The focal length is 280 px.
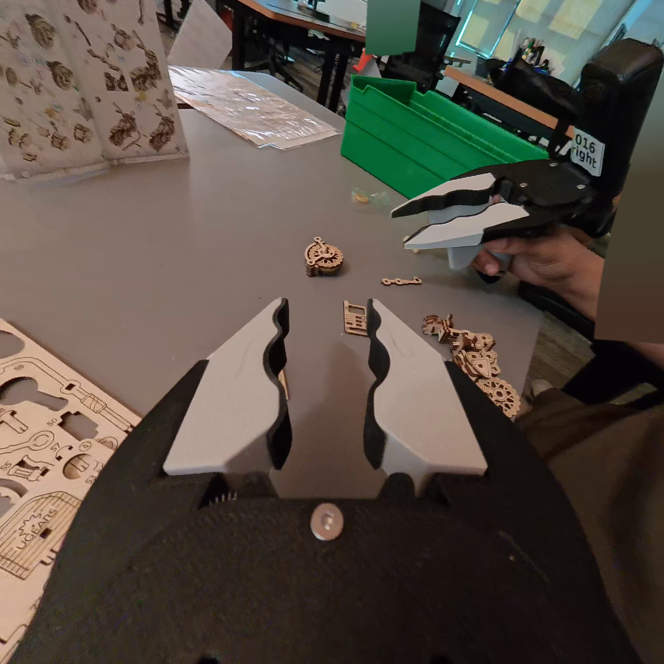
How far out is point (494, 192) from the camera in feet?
0.930

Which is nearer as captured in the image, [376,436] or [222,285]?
[376,436]

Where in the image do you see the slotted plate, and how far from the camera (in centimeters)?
(353, 318), 25.0 centimeters

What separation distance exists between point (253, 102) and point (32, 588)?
666mm

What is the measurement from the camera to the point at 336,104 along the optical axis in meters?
2.765

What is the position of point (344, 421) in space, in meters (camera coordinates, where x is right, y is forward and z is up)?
(0.009, 0.192, -0.061)

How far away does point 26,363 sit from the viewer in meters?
0.156

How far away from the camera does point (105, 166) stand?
0.282 m

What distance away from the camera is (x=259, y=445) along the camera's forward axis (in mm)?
67

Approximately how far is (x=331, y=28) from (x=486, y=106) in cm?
137.5

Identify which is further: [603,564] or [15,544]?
[603,564]

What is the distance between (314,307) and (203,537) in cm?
20.9

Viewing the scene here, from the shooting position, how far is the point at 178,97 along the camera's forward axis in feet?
1.434

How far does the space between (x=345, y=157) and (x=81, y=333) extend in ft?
1.524

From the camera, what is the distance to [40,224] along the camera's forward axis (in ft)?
0.726

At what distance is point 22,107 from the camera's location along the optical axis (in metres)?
0.220

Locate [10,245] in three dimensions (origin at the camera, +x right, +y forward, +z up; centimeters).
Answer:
(-23.4, 20.3, 6.3)

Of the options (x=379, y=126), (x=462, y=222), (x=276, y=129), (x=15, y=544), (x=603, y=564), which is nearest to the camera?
(x=15, y=544)
